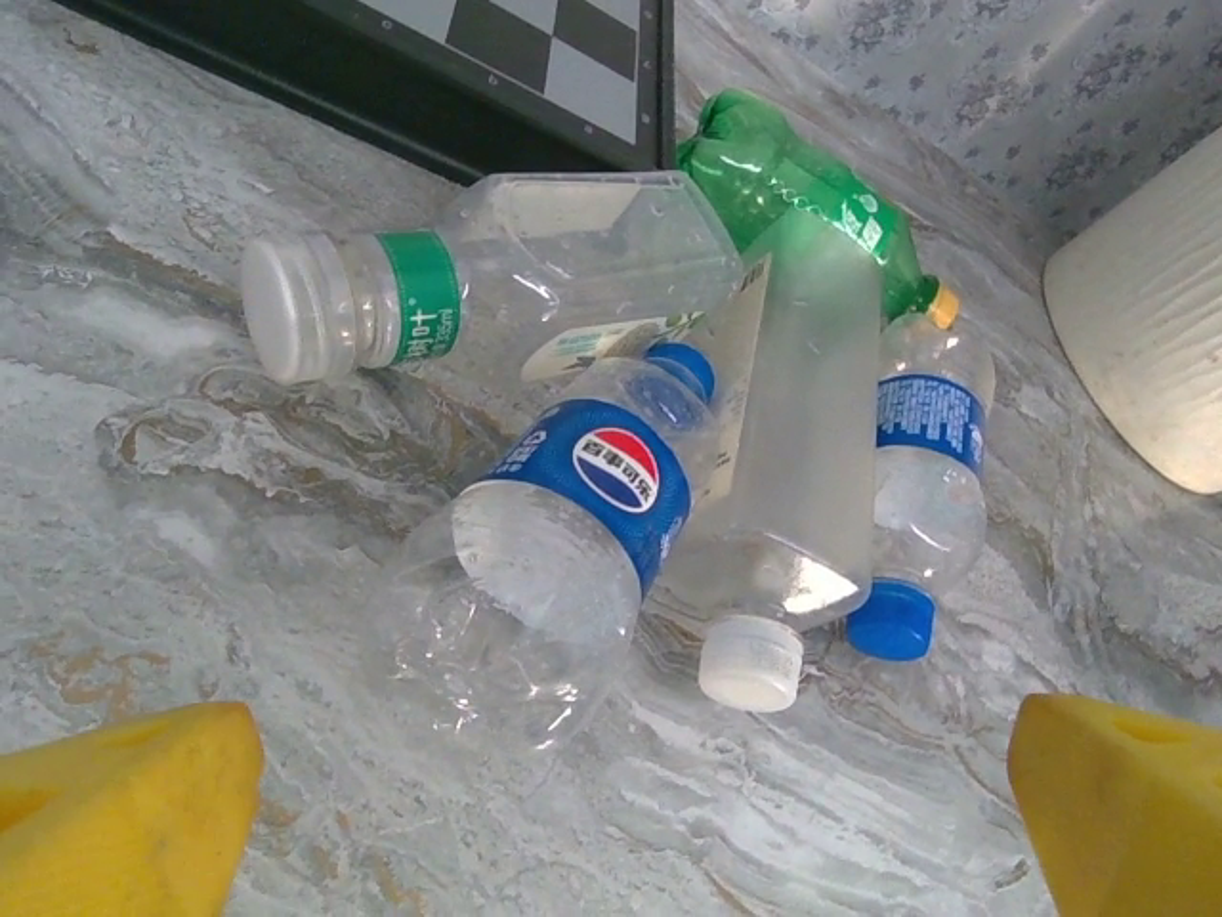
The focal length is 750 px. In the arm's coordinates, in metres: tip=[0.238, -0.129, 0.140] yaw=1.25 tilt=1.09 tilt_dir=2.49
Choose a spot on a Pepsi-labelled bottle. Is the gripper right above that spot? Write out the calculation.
Pepsi-labelled bottle: pixel (575, 518)
Where the gripper would land: (361, 827)
Error right in the image ≈ 0.024 m
Error up in the image ≈ 0.065 m
Image right, in the arm's axes = (cos(yaw), sin(yaw)) = (cos(1.25), sin(1.25)) = (0.315, 0.949)
Image up, in the arm's axes = (-sin(yaw), cos(yaw)) = (-0.949, 0.315)
Move = error right × image right + error up × image up = 0.024 × (0.315, 0.949) + 0.065 × (-0.949, 0.315) = (-0.054, 0.043) m
Goal = tip + move = (0.238, -0.129) + (-0.054, 0.043) = (0.184, -0.086) m
Length of the move = √((-0.054)² + 0.043²) = 0.069 m
Lined up (within 0.02 m)? 0.069 ≥ 0.02, so no
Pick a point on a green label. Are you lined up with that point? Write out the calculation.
Green label: pixel (422, 298)
Where the gripper would land: (361, 827)
Error right in the image ≈ -0.019 m (measured in the arm's xy plane; from this camera angle, the point appears right of the landing spot)
Error up in the image ≈ 0.127 m
Image right, in the arm's axes = (cos(yaw), sin(yaw)) = (cos(1.25), sin(1.25)) = (0.315, 0.949)
Image up, in the arm's axes = (-sin(yaw), cos(yaw)) = (-0.949, 0.315)
Move = error right × image right + error up × image up = -0.019 × (0.315, 0.949) + 0.127 × (-0.949, 0.315) = (-0.127, 0.022) m
Goal = tip + move = (0.238, -0.129) + (-0.127, 0.022) = (0.111, -0.107) m
Length of the move = √((-0.127)² + 0.022²) = 0.129 m
Lined up (within 0.02 m)? 0.129 ≥ 0.02, so no
